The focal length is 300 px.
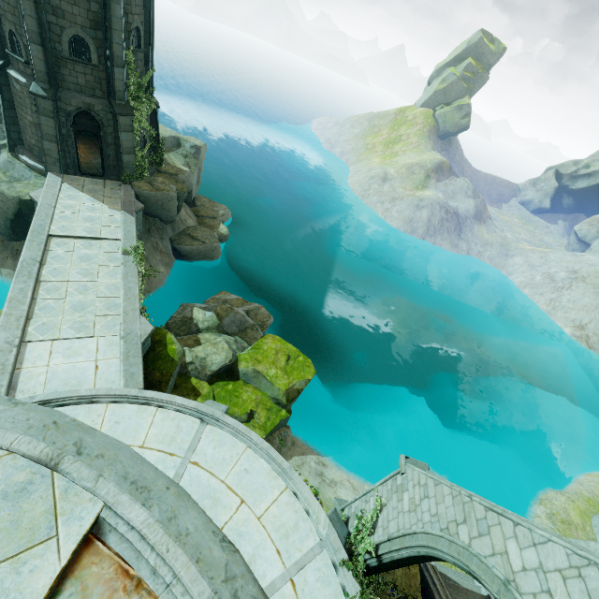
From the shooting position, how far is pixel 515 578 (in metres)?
5.09

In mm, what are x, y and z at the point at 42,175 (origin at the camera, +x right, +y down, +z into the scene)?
(-14797, -7143, 17250)

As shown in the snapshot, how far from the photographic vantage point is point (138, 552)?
1667 millimetres

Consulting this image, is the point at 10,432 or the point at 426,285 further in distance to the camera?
the point at 426,285

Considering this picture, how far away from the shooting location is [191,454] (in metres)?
9.17

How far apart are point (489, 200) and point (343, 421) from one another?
6382 centimetres

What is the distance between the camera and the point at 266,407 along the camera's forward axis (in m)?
14.1

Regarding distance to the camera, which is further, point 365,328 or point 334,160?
point 334,160

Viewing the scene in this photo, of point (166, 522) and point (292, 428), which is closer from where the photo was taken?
point (166, 522)

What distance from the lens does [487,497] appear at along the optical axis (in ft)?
57.0

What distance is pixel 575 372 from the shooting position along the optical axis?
33.7 metres

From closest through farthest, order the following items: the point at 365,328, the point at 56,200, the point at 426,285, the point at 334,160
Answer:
the point at 56,200, the point at 365,328, the point at 426,285, the point at 334,160

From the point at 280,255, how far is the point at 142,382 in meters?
31.3

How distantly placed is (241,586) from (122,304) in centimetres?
1256

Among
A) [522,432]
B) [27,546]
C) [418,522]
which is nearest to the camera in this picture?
[27,546]

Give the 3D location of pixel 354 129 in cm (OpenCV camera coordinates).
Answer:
(1153, -3579, 6309)

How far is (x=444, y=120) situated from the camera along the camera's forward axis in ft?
186

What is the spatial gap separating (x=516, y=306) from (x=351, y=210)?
26.2 meters

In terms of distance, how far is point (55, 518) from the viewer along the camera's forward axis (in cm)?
162

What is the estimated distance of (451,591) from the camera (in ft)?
36.8

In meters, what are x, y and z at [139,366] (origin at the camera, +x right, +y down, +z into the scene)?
(-5.60, 2.35, 10.51)

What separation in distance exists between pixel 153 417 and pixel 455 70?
245 feet

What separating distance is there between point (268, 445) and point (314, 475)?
216 inches
